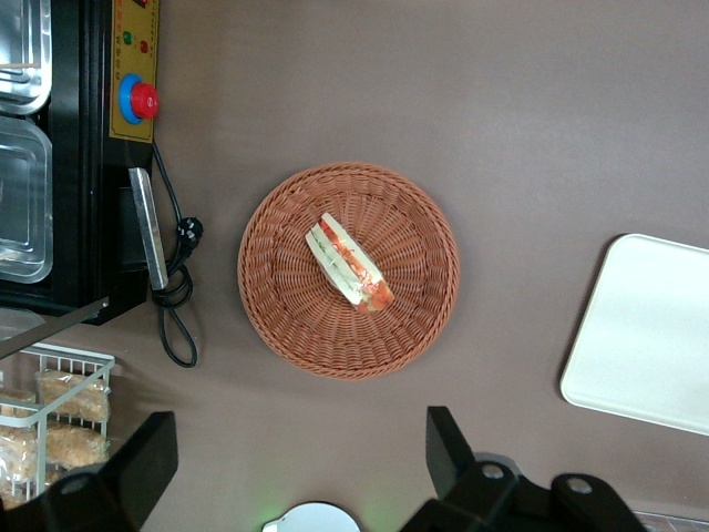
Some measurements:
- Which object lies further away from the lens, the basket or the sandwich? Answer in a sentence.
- Of the basket and the sandwich, the camera is farther from the basket.
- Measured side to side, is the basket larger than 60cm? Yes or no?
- no
